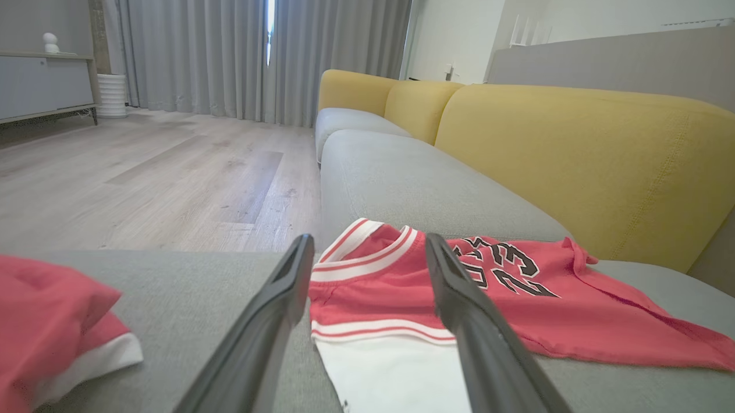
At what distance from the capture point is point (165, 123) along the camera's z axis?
2.532m

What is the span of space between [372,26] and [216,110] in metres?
1.949

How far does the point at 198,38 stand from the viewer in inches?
114.69

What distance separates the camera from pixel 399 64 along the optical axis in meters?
3.336

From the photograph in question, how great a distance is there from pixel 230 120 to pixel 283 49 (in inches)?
36.88

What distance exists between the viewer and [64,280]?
137mm

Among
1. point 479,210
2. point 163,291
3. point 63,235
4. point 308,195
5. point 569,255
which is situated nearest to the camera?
point 163,291

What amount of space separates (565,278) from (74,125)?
9.927 ft

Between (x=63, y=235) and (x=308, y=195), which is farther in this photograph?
(x=308, y=195)

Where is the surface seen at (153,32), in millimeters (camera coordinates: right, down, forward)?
(-2123, -1733, 2804)

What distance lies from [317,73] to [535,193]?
2.973m

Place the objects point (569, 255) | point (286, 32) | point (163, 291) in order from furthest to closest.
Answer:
1. point (286, 32)
2. point (569, 255)
3. point (163, 291)

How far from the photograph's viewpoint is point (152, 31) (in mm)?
2792

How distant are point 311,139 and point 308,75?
957mm

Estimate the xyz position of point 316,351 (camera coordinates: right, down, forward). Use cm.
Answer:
(-3.9, 11.2, 21.4)

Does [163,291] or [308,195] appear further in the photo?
[308,195]

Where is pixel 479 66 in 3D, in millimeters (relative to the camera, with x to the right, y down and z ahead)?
(686, -855, 1761)

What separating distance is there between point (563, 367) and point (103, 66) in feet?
11.161

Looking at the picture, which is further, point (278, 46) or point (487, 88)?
point (278, 46)

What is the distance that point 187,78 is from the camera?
3.031 meters

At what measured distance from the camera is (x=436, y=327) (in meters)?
0.246

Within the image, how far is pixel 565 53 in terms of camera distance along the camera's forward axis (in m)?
1.183

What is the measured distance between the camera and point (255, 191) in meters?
1.428
